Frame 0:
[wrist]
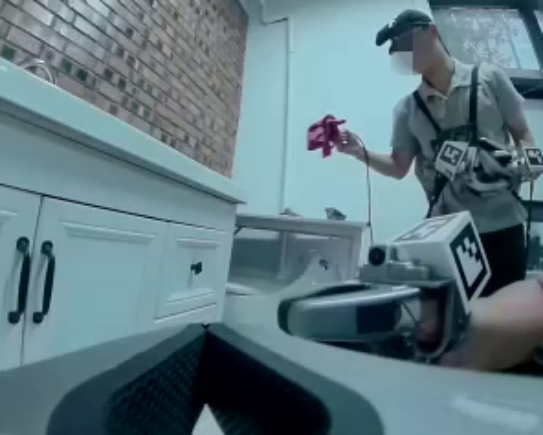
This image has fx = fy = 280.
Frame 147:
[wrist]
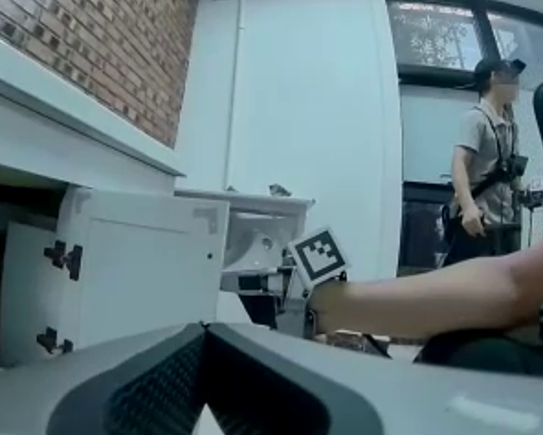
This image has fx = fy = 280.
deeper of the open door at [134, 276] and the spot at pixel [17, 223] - The spot at pixel [17, 223].
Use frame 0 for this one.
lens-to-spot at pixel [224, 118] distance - 1603 mm.
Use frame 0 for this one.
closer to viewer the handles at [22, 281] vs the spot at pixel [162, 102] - The handles at [22, 281].
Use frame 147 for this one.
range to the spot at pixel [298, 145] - 1489 mm.
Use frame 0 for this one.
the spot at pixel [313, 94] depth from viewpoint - 1647 mm.
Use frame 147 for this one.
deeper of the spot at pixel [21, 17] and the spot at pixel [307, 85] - The spot at pixel [307, 85].
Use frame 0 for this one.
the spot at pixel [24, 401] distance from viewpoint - 40 mm.
